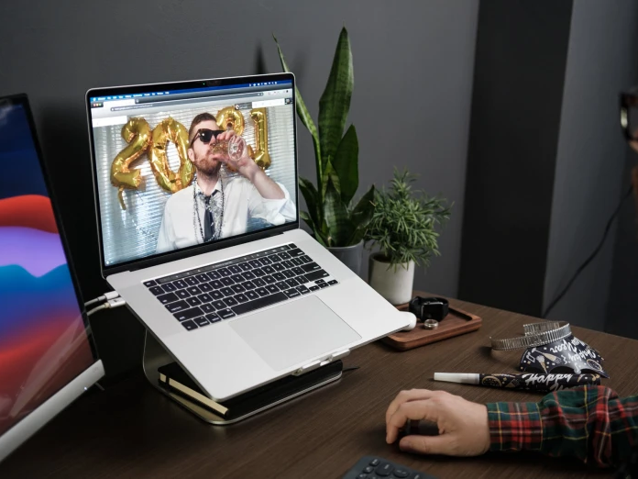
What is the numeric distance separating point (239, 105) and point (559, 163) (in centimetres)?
122

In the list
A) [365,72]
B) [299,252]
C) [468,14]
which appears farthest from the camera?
[468,14]

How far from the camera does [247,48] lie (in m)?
1.33

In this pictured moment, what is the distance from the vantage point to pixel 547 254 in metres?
2.13

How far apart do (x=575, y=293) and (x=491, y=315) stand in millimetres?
1075

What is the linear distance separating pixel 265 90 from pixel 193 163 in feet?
0.60

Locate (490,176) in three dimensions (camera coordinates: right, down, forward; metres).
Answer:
(0.52, -0.19, 2.16)

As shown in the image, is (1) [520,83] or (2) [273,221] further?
(1) [520,83]

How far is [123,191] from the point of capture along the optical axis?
1.01 m

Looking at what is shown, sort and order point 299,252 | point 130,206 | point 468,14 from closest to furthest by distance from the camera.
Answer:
1. point 130,206
2. point 299,252
3. point 468,14

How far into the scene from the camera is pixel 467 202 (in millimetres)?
2224

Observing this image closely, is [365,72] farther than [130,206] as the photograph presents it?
Yes

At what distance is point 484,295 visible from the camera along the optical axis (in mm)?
2268

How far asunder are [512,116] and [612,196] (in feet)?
2.04

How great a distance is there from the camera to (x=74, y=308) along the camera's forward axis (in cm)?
90

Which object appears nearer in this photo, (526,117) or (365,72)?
(365,72)

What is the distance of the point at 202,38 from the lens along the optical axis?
1.24m

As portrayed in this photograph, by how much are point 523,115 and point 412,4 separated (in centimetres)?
52

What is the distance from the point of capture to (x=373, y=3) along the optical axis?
1632 mm

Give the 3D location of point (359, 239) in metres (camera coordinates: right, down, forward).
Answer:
(0.08, 0.00, 1.36)

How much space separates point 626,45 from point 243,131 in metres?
1.63

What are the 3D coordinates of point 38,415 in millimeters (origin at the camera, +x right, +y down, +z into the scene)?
(-316, 197, 805)

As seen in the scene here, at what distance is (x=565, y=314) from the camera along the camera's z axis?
2335 mm
